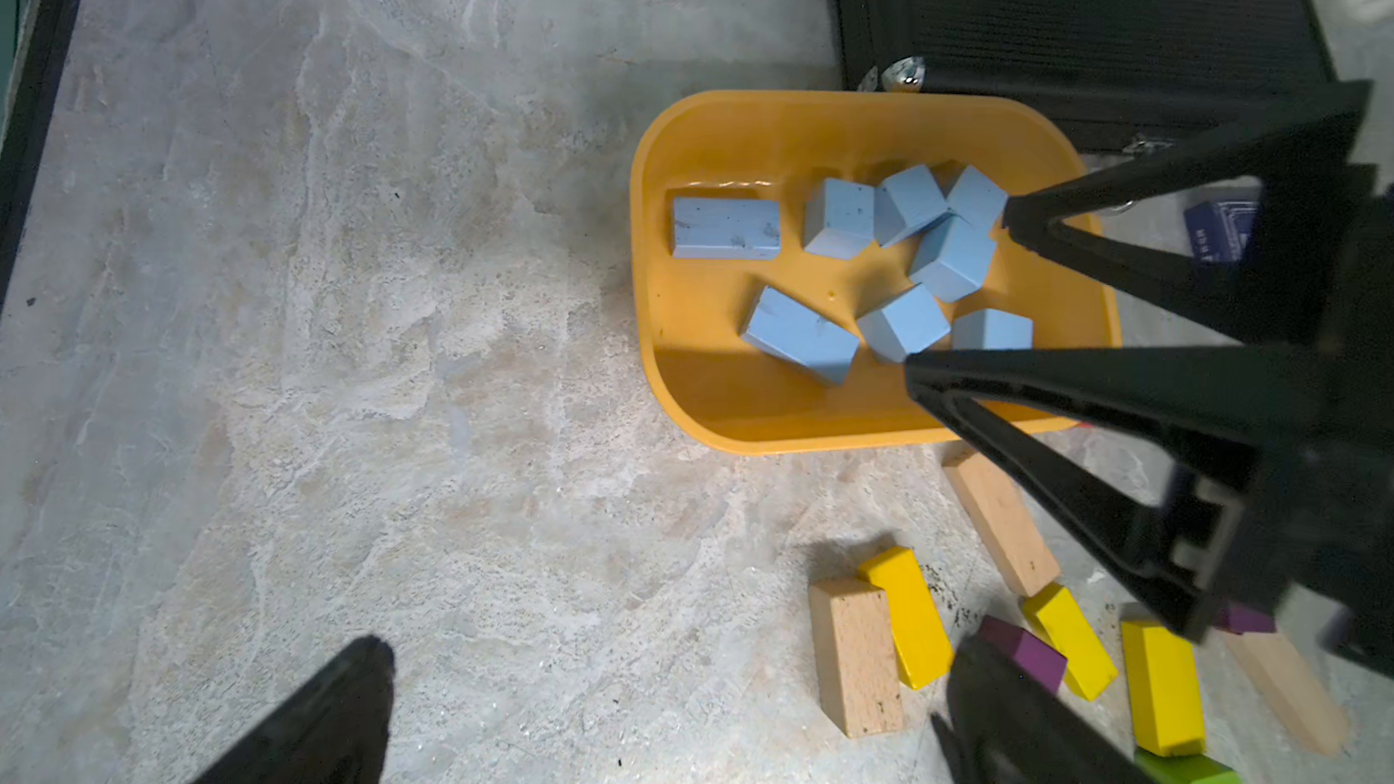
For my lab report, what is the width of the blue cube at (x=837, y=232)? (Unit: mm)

37 mm

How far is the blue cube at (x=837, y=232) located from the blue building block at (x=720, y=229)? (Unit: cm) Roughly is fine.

6 cm

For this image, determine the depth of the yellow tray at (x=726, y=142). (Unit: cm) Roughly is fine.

30 cm

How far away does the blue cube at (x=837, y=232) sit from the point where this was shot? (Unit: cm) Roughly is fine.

31 cm

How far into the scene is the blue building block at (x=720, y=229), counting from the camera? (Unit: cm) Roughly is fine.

31 cm

